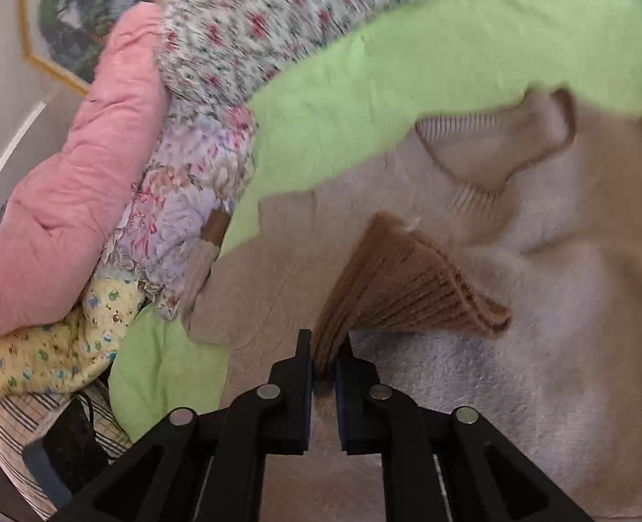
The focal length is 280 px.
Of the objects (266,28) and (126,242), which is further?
(126,242)

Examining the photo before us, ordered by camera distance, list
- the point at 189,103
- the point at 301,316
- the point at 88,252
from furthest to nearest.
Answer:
the point at 189,103 → the point at 88,252 → the point at 301,316

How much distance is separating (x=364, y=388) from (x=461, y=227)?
4.34 inches

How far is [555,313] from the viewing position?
9.5cm

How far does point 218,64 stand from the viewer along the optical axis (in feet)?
1.393

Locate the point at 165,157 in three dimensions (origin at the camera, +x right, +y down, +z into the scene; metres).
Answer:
(-0.333, -0.224, 0.516)

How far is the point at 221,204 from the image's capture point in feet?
1.747

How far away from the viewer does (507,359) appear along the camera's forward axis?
102 millimetres

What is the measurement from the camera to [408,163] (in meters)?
0.202

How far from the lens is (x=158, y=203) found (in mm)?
492

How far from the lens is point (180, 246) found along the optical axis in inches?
19.86

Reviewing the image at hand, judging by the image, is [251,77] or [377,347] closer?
[377,347]

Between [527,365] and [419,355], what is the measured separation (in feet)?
0.182

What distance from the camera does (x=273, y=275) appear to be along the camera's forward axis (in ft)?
0.853

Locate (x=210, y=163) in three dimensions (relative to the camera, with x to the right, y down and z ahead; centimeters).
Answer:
(-22.0, -19.5, 51.5)

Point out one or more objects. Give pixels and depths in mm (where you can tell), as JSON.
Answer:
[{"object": "collar", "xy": [481, 153], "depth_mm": 158}, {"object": "pink blanket", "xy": [59, 182]}, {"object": "yellow patterned cloth", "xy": [45, 352]}]

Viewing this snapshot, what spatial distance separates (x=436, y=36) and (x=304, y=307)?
325mm

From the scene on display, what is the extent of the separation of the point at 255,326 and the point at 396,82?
1.017ft
